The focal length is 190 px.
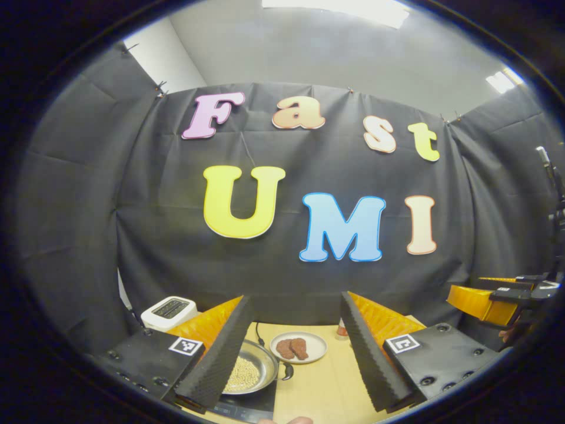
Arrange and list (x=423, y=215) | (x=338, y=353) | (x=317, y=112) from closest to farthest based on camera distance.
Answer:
(x=338, y=353) → (x=423, y=215) → (x=317, y=112)

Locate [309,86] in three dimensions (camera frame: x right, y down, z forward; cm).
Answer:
(15.6, -90.1, 92.8)

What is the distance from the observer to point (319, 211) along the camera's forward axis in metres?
0.753

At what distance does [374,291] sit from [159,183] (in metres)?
1.150

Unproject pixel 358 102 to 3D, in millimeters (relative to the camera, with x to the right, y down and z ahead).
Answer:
(451, -760, 890)

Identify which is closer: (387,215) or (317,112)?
(387,215)

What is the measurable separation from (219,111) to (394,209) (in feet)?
3.473

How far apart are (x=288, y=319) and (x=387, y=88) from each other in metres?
2.301

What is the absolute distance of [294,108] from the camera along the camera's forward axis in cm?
87.6

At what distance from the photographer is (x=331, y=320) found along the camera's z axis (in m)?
0.712

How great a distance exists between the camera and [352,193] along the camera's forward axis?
0.773m

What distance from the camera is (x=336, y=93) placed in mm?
913

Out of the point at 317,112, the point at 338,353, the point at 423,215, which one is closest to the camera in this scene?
the point at 338,353

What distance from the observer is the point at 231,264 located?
738 millimetres

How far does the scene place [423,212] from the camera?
2.406ft

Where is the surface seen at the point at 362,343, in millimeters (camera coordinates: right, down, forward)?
(42, 80, 70)

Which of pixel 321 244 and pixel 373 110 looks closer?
pixel 321 244

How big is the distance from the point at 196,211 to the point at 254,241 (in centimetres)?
29.2

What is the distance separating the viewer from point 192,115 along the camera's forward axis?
83.5 centimetres

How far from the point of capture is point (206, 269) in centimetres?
73.1

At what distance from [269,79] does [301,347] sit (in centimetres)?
230.8

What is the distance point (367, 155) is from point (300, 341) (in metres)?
0.966

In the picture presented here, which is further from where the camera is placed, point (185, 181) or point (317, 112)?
point (317, 112)
